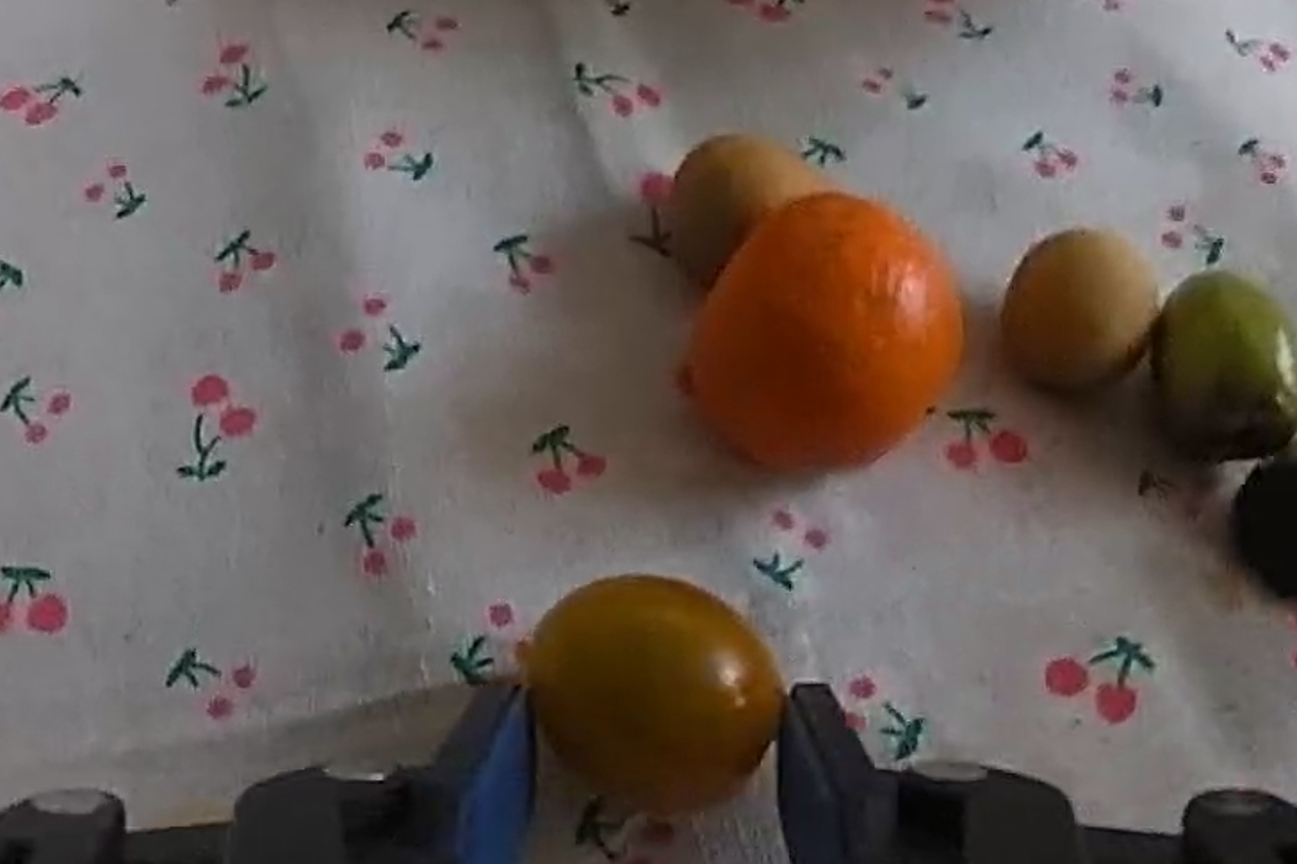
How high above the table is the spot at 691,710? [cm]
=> 3.7
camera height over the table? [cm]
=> 17.3
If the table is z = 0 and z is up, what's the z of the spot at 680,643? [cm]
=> 4.0
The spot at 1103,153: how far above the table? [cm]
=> 0.0
